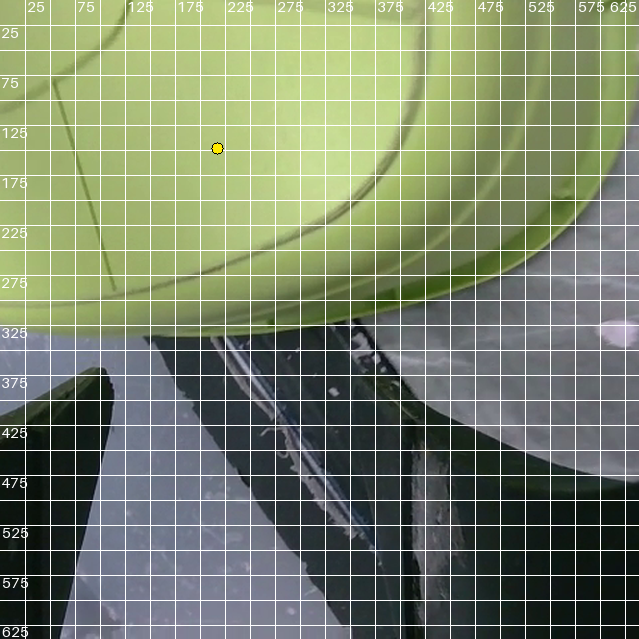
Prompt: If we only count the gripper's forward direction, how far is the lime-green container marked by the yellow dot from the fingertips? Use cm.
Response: 2.9 centimetres

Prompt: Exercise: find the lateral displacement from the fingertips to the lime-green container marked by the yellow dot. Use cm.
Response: left: 0.5 centimetres

